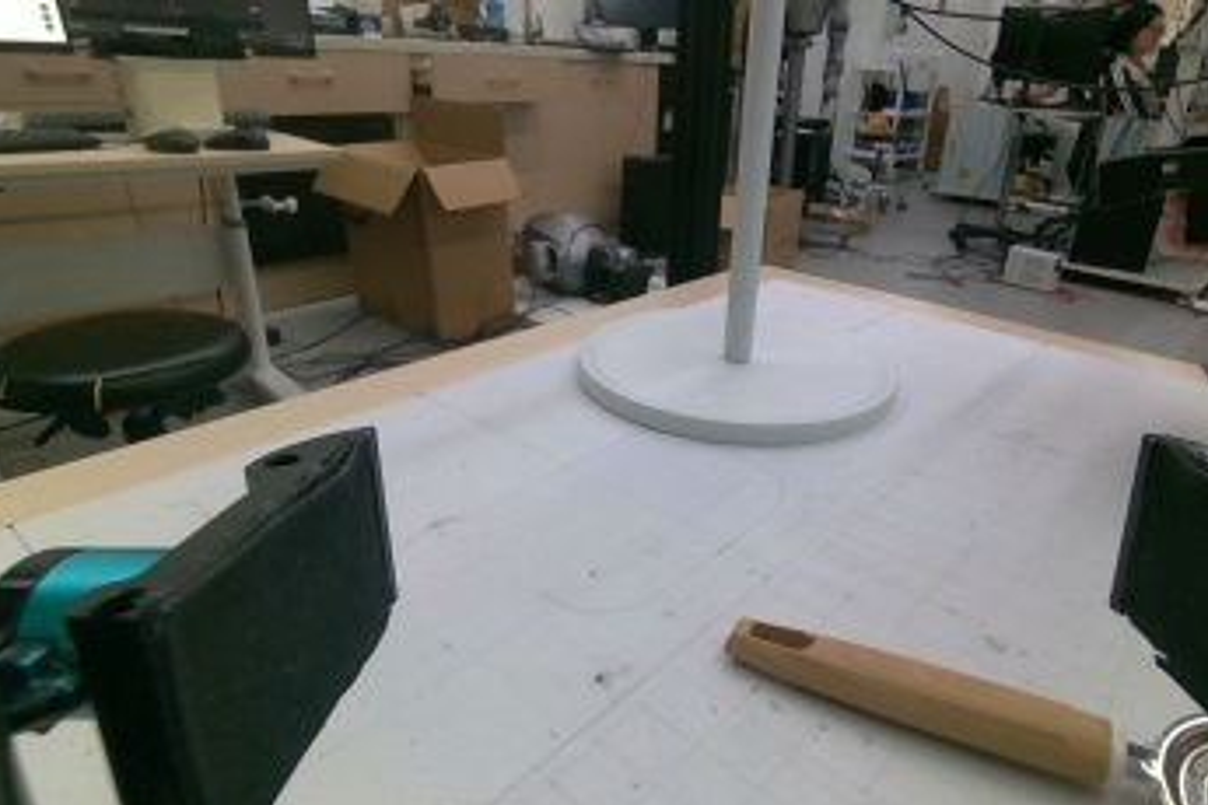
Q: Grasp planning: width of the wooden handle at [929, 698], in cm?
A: 2.0 cm.
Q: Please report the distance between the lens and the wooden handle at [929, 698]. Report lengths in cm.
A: 23.7 cm.
